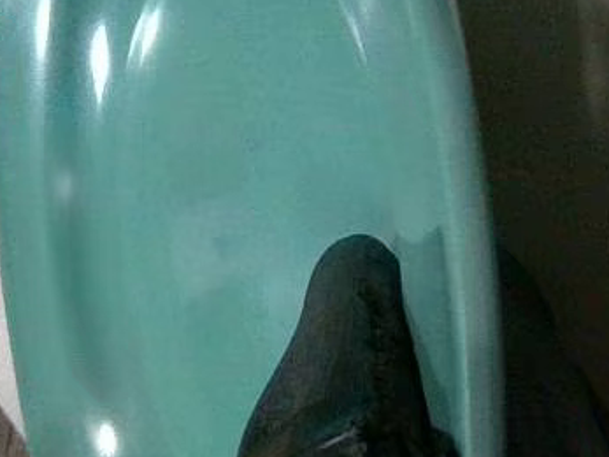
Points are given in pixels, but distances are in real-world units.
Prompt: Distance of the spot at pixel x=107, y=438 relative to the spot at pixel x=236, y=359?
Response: 6.4 centimeters

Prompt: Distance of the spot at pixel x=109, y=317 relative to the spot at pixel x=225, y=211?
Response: 7.2 centimeters

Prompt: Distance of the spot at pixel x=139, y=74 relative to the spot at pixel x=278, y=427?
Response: 12.5 centimeters

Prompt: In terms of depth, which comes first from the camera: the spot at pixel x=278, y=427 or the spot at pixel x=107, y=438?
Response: The spot at pixel x=278, y=427

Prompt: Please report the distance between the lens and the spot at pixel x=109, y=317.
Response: 19.9 centimeters

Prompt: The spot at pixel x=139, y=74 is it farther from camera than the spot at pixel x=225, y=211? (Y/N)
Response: Y

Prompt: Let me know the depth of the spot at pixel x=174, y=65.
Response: 15.6 centimeters

